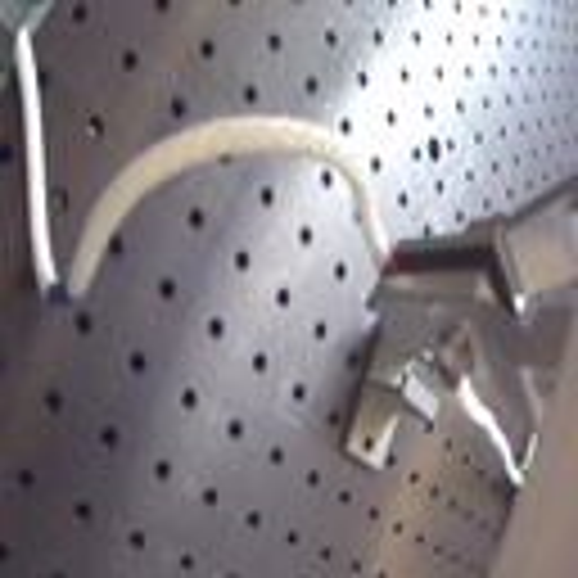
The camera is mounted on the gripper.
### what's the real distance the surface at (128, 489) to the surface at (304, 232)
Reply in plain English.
~120 mm

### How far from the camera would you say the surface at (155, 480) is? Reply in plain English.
That's 181 mm.

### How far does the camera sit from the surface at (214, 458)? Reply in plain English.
197 mm from the camera.

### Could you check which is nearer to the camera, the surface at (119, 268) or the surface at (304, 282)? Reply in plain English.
That's the surface at (119, 268).

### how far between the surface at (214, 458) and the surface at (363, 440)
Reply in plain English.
My estimate is 84 mm.

